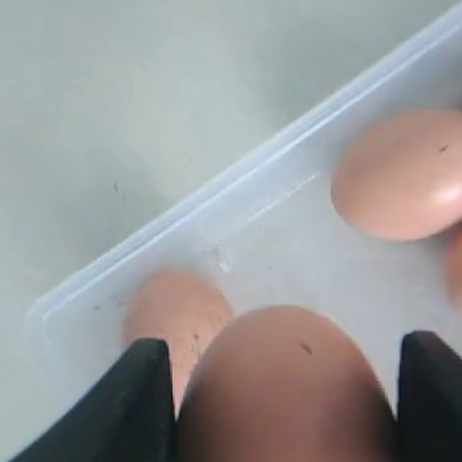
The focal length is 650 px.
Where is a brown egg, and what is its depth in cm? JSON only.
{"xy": [287, 454], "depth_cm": 10.0}
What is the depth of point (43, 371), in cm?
27.2
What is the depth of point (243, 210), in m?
0.261
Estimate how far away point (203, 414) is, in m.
0.108
